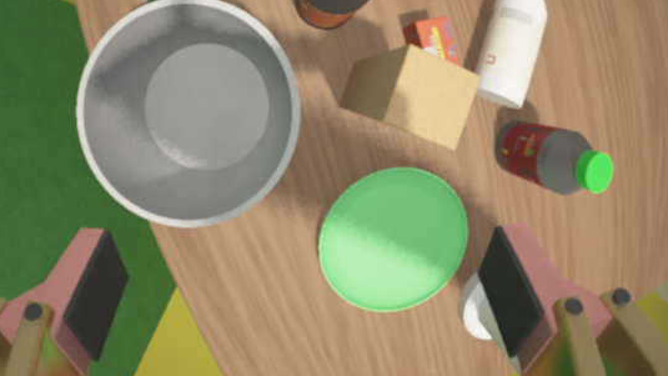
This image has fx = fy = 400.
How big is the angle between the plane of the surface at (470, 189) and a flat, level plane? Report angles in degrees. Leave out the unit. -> 0
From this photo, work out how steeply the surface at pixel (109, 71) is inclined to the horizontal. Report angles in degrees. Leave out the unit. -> 85
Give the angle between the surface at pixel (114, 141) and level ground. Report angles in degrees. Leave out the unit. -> 81
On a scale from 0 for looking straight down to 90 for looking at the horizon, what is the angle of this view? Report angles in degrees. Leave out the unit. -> 16
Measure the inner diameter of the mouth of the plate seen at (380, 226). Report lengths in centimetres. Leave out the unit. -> 14.0
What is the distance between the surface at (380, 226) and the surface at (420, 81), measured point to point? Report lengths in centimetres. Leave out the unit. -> 20.0
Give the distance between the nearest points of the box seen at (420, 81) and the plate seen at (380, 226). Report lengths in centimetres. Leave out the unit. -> 3.8
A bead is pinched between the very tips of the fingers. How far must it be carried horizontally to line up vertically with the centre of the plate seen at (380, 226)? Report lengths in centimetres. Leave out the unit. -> 13.9
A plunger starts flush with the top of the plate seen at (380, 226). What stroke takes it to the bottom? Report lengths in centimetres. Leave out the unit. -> 1.2
